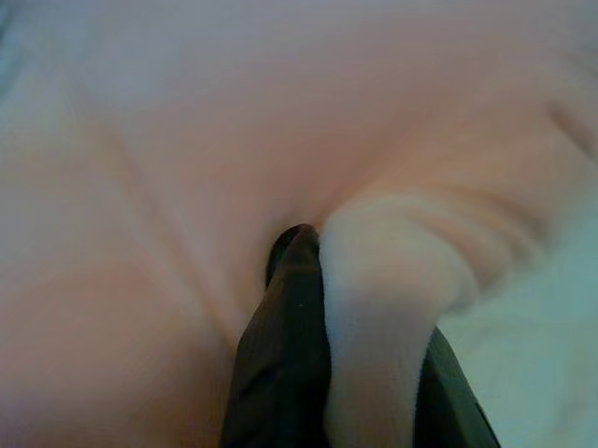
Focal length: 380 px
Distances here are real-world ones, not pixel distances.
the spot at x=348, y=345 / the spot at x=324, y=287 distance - 1.1 cm
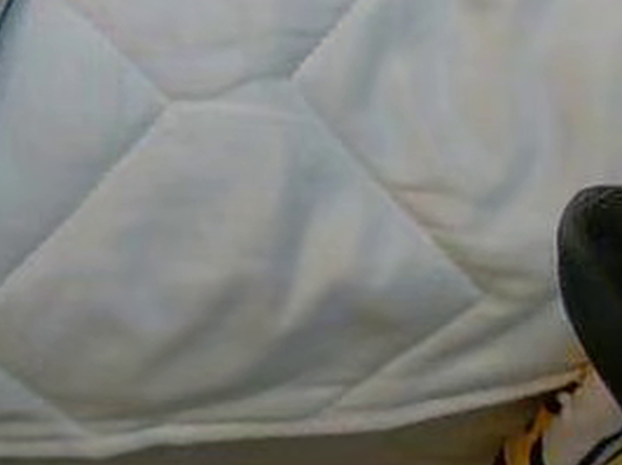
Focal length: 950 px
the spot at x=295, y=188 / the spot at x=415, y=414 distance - 9.7 cm
